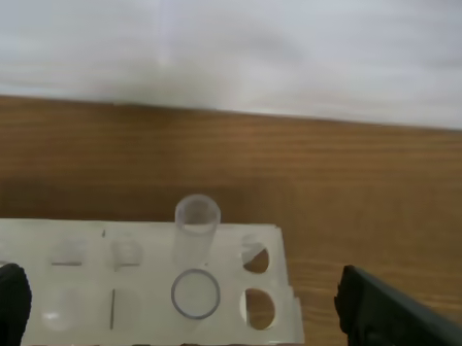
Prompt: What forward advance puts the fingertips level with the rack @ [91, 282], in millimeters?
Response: around 39 millimeters

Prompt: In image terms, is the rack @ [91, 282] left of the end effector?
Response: yes

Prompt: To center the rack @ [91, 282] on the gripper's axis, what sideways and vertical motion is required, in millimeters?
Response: 42 millimeters to the left, 39 millimeters down

